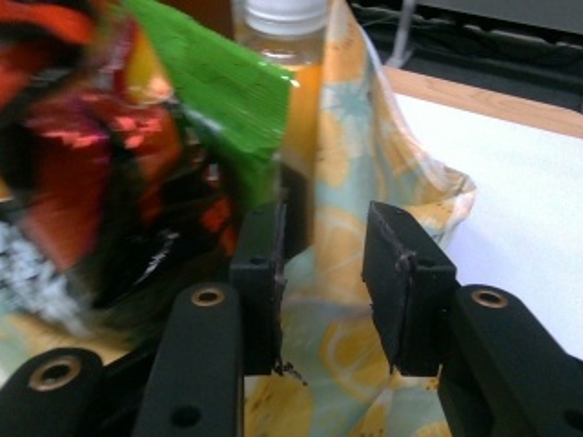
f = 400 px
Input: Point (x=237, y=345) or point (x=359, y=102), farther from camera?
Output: point (x=359, y=102)
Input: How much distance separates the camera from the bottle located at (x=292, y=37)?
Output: 14.3 cm
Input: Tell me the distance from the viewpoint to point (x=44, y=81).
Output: 10.1 cm
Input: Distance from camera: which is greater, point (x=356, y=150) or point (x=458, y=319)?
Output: point (x=356, y=150)
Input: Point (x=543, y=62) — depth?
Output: 167.0 cm
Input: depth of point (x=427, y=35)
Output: 178.8 cm
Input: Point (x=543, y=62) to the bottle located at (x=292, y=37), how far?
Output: 195.0 cm
